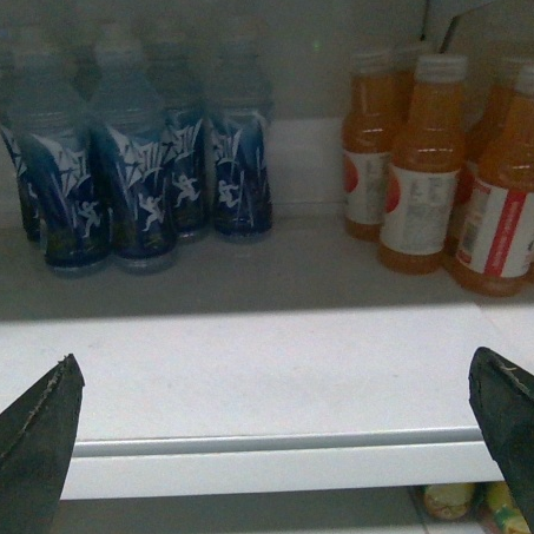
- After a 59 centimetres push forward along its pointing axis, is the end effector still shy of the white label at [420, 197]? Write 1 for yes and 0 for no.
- 0
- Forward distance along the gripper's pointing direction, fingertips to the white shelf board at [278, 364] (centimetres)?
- About 20.3 centimetres along the axis.
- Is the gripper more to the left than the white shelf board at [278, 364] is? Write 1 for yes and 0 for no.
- 1
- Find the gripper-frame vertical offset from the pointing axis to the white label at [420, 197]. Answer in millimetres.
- The gripper's vertical error to the white label at [420, 197], expressed in its own frame, is 90 millimetres down.
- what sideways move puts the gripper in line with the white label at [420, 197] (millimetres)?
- Should be 166 millimetres to the right.
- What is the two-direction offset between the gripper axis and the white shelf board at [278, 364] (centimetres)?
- It's 2.9 centimetres to the right and 17.5 centimetres down in the gripper's frame.
